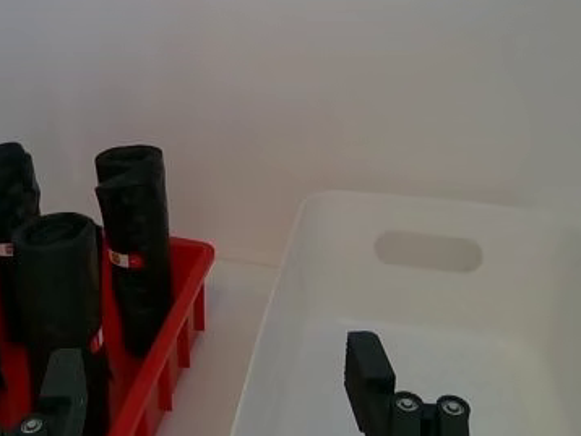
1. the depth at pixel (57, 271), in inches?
12.7
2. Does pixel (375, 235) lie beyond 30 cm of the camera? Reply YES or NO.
YES
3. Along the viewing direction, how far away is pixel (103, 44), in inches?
21.5
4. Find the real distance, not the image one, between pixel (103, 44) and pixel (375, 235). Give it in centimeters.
28.8
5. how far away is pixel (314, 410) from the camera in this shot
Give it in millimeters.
452
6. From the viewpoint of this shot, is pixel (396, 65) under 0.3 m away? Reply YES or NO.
NO
